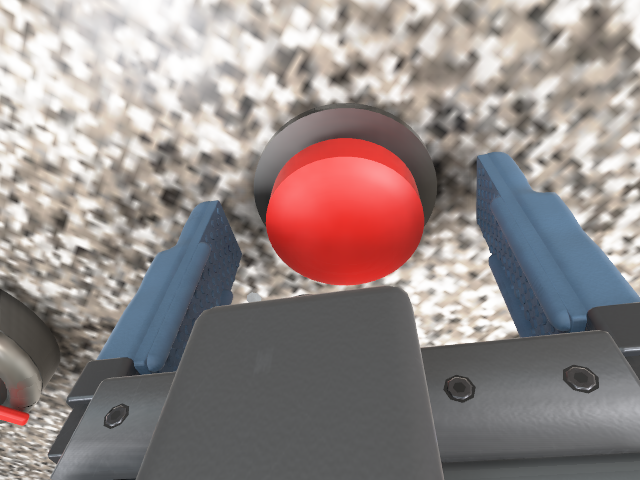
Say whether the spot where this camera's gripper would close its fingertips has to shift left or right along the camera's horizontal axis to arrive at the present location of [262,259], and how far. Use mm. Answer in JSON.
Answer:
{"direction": "left", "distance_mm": 38}

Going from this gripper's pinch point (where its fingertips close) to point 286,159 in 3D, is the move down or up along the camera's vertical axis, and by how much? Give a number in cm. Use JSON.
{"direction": "up", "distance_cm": 1.8}

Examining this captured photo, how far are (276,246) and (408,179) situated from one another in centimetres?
5.3

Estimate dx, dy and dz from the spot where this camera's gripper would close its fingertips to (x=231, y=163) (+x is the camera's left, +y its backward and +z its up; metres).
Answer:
(0.046, -0.003, 0.018)

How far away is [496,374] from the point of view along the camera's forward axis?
0.065 meters

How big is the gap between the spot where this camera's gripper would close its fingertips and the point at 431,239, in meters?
0.045

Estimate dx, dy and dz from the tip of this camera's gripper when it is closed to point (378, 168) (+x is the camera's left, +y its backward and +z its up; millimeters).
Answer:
(-8, 28, 11)

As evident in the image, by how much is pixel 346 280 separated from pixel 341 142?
52 mm

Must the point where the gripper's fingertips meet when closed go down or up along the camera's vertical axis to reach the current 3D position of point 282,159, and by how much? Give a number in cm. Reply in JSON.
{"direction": "up", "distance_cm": 1.8}

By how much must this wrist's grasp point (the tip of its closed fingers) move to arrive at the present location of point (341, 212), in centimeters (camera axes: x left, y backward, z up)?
(0.3, 2.1, -0.3)

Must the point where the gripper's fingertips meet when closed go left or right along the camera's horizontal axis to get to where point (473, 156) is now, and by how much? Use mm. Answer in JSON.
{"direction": "right", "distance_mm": 47}

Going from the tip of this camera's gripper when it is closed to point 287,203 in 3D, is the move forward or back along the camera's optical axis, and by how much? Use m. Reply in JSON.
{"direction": "back", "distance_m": 0.021}

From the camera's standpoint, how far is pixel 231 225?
0.179 meters

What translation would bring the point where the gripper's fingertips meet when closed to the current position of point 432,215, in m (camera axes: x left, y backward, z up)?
(-0.037, -0.014, -0.002)

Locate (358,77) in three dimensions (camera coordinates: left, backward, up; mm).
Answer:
(-13, -139, 55)

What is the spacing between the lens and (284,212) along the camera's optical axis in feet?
0.453

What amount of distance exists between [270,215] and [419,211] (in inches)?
2.02

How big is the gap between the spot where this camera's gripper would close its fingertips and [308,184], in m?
0.030

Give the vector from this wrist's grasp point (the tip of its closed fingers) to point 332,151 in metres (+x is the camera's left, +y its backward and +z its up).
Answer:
(0.007, 0.025, 0.017)

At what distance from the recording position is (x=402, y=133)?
0.145 meters
